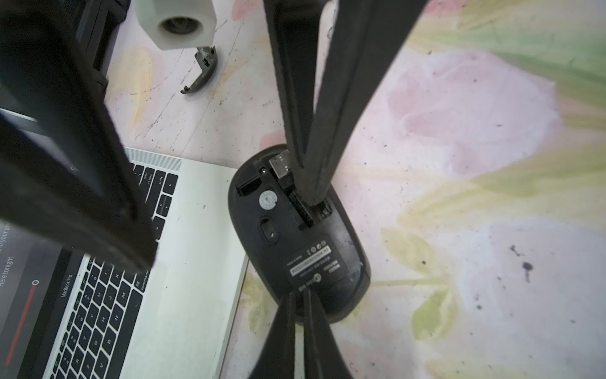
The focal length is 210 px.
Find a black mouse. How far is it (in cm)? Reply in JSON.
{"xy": [300, 241], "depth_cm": 10.9}
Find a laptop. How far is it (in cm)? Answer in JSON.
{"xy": [91, 320], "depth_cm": 20.2}
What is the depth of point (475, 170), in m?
0.108
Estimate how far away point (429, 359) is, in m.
0.102
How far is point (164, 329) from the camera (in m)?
0.162
